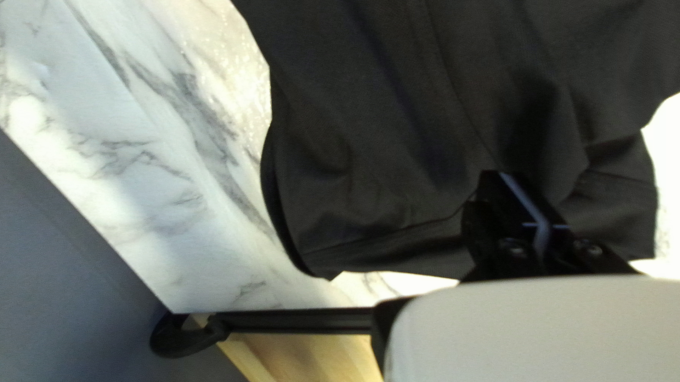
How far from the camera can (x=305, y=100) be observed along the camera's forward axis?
0.19 metres

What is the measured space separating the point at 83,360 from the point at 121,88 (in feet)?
0.94

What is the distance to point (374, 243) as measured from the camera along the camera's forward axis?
216mm

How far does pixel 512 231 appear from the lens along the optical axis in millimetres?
118

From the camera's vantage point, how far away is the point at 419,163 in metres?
0.17

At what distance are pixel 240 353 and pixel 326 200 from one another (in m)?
0.34

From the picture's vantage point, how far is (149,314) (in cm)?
45.0

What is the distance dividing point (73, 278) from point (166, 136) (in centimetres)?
21.9

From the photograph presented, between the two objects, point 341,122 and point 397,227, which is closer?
point 341,122

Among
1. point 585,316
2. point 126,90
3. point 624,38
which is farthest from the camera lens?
point 126,90

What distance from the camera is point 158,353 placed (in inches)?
16.34

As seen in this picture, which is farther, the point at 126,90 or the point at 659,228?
the point at 126,90

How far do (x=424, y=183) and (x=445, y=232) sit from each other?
3.5cm

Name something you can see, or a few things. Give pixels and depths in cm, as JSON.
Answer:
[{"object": "t-shirt", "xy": [397, 141], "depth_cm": 16.8}]

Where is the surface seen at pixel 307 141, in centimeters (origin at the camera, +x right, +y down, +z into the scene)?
(-1.8, -3.2, 20.4)

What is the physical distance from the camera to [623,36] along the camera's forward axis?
147 mm

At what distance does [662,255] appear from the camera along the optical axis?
22.2 cm

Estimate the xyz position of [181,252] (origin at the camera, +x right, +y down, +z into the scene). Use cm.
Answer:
(-15.1, 4.9, 36.1)
